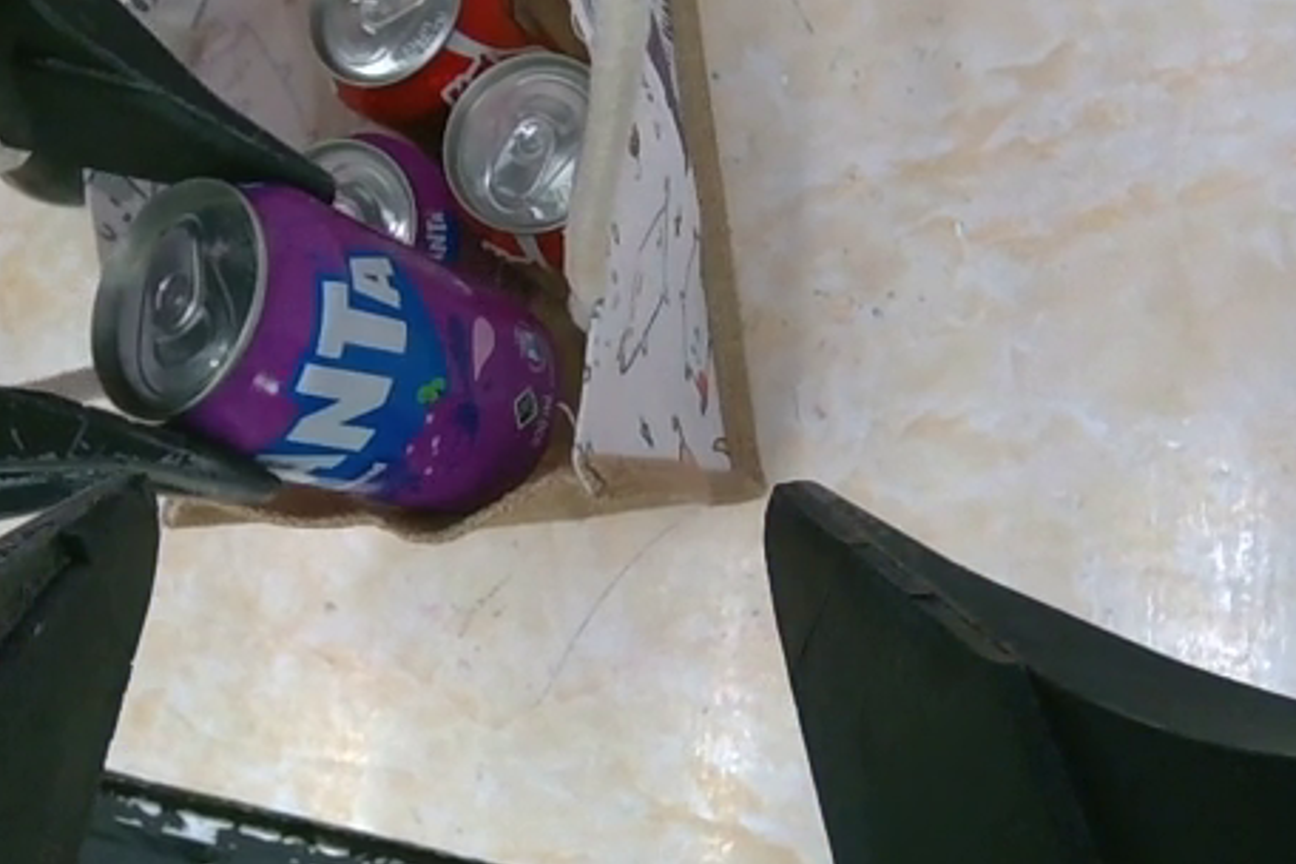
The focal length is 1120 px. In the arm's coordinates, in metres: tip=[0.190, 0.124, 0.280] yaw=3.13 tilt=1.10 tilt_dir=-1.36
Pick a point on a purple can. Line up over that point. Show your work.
Purple can: pixel (260, 319)
Where the gripper would land: (769, 546)
Error right in the image ≈ -0.065 m
Error up in the image ≈ 0.040 m
Image right, in the arm's axes = (cos(yaw), sin(yaw)) = (cos(3.13), sin(3.13)) = (-1.000, 0.012)
Image up, in the arm's axes = (-sin(yaw), cos(yaw)) = (-0.012, -1.000)
Move = error right · image right + error up · image up = -0.065 · (-1.000, 0.012) + 0.040 · (-0.012, -1.000) = (0.065, -0.041) m
Target = tip + move = (0.190, 0.124) + (0.065, -0.041) = (0.255, 0.083) m
Distance to move = √(0.065² + (-0.041)²) = 0.077 m
Lined up already (within 0.02 m)? 0.077 ≥ 0.02, so no
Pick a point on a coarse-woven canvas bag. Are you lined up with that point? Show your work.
Coarse-woven canvas bag: pixel (657, 430)
Where the gripper would land: (769, 546)
Error right in the image ≈ -0.013 m
Error up in the image ≈ 0.030 m
Image right, in the arm's axes = (cos(yaw), sin(yaw)) = (cos(3.13), sin(3.13)) = (-1.000, 0.012)
Image up, in the arm's axes = (-sin(yaw), cos(yaw)) = (-0.012, -1.000)
Move = error right · image right + error up · image up = -0.013 · (-1.000, 0.012) + 0.030 · (-0.012, -1.000) = (0.013, -0.030) m
Target = tip + move = (0.190, 0.124) + (0.013, -0.030) = (0.203, 0.094) m
Distance to move = √(0.013² + (-0.030)²) = 0.033 m
Lined up (within 0.02 m)? 0.033 ≥ 0.02, so no
